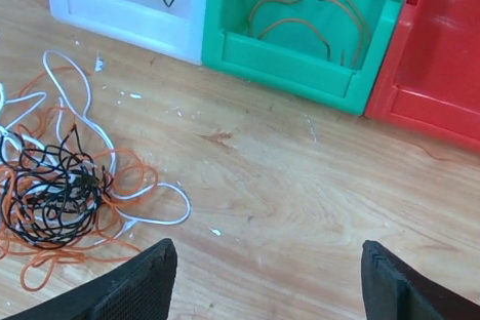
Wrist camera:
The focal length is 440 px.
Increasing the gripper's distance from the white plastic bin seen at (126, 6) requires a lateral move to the right.
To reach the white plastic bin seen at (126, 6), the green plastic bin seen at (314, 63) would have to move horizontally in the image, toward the left.
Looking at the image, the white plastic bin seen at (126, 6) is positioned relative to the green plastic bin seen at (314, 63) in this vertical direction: up.
